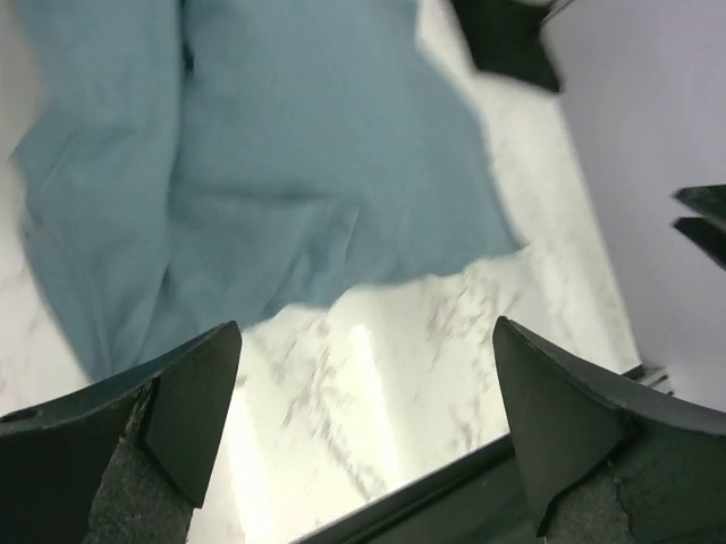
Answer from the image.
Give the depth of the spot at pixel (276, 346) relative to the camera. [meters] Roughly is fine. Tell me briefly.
0.40 m or so.
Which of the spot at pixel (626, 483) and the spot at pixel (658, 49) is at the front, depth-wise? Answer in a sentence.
The spot at pixel (626, 483) is closer.
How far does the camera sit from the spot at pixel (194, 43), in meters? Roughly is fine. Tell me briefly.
Around 0.43 m.
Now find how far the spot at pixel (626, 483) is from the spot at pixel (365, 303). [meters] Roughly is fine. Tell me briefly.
About 0.40 m apart.
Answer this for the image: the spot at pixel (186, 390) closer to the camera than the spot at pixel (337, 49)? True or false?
True.
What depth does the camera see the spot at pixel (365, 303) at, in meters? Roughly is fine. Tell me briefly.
Maybe 0.47 m.
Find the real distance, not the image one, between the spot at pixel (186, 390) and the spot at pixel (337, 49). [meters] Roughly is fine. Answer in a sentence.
I'd say 0.52 m.
